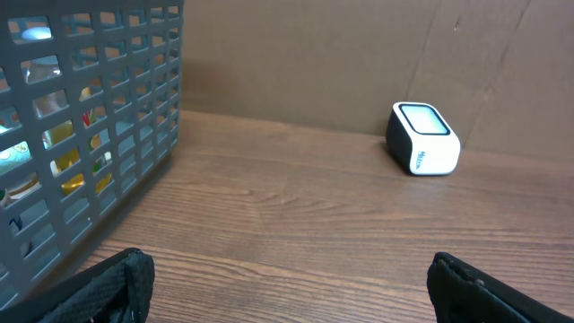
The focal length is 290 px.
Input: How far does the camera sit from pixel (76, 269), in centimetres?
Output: 26.9 cm
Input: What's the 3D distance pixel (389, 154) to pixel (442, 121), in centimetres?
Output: 10.5 cm
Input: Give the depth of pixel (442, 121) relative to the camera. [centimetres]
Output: 50.3 cm
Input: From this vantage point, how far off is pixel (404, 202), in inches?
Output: 16.4 in
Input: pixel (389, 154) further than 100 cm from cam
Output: no
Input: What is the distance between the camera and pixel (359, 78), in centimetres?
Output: 57.2 cm
